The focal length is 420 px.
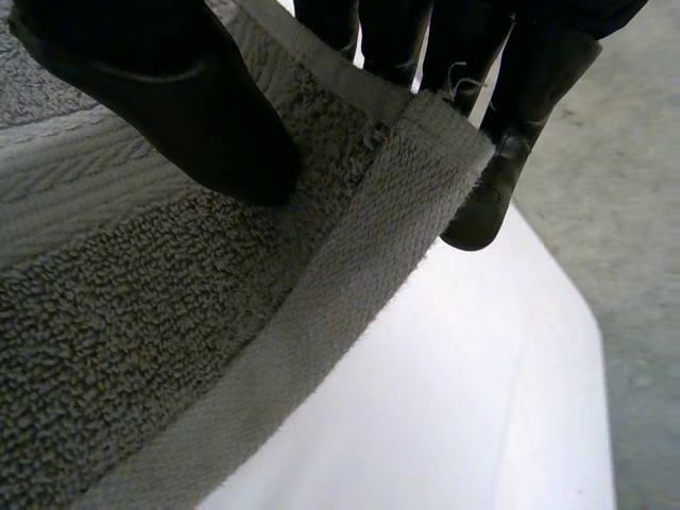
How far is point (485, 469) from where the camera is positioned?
225mm

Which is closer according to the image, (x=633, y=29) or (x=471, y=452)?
(x=471, y=452)

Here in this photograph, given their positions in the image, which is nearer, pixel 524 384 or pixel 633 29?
pixel 524 384

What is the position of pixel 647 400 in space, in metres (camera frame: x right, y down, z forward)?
(0.412, 0.197, 0.549)

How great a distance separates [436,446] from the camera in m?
0.21

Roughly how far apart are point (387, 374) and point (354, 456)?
0.05m

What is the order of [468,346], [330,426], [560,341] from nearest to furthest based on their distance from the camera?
1. [330,426]
2. [468,346]
3. [560,341]

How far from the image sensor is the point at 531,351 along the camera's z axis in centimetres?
33.7

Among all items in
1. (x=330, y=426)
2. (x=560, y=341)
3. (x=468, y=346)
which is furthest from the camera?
(x=560, y=341)

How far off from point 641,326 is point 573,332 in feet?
0.51

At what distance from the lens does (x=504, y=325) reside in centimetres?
32.1

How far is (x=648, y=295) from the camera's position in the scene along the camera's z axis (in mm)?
503

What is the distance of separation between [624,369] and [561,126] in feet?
1.08

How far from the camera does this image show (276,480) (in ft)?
0.47

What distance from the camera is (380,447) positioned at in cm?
18.2

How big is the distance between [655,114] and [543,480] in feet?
1.29

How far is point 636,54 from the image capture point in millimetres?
425

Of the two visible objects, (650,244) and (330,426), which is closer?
(330,426)

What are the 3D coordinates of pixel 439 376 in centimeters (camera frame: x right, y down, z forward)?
(5.8, 7.0, 23.4)

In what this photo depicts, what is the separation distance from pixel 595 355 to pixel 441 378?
32.4 cm

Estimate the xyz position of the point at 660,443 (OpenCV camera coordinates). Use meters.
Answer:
(0.438, 0.260, 0.561)

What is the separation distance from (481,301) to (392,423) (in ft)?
0.50

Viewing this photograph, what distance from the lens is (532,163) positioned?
51.0 centimetres
